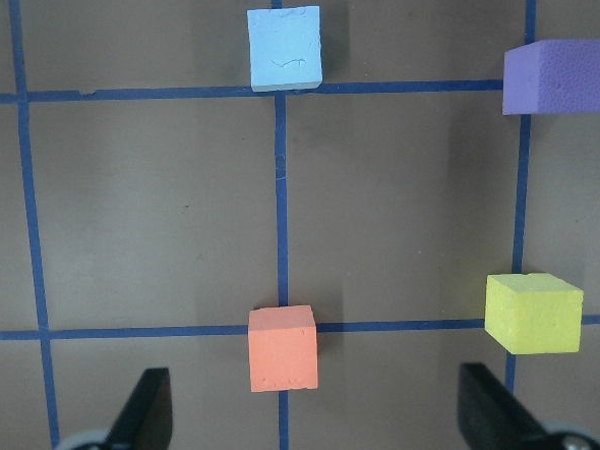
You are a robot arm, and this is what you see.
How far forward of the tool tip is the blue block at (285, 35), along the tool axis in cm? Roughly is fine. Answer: 24 centimetres
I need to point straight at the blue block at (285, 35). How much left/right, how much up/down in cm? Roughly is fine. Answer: 1 centimetre to the left, then 17 centimetres up
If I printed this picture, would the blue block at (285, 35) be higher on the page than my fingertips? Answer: yes
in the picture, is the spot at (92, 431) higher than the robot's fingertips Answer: no
